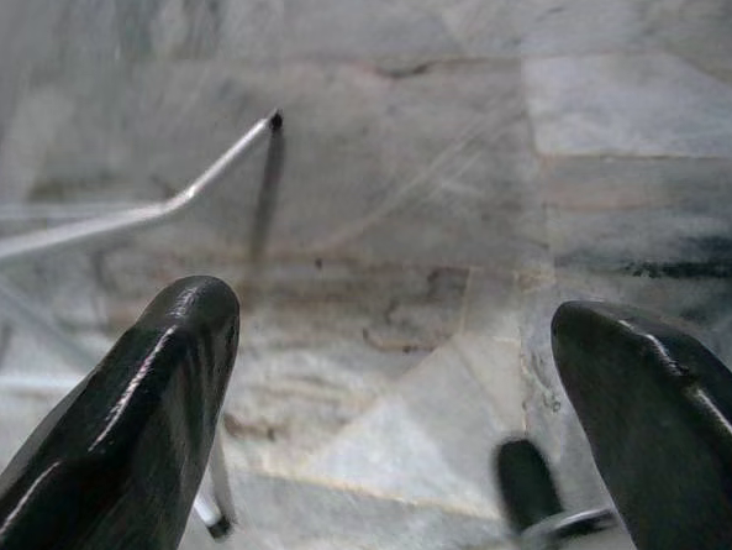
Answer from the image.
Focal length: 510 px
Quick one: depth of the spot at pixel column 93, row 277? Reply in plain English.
The image puts the spot at pixel column 93, row 277 at a depth of 0.805 meters.
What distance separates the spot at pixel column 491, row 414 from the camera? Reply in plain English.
The spot at pixel column 491, row 414 has a depth from the camera of 0.634 meters.
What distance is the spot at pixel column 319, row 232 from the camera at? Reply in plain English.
Measured from the camera, the spot at pixel column 319, row 232 is 0.725 meters away.
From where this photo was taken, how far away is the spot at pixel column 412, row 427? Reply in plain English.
The z-distance from the camera to the spot at pixel column 412, row 427 is 0.651 meters.
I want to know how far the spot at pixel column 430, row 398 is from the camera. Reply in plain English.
Along the camera's viewing axis, the spot at pixel column 430, row 398 is 0.653 meters out.
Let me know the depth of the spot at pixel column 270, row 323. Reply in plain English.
The spot at pixel column 270, row 323 is at a depth of 0.719 meters.
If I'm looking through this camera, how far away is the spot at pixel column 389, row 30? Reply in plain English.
The spot at pixel column 389, row 30 is at a depth of 0.766 meters.
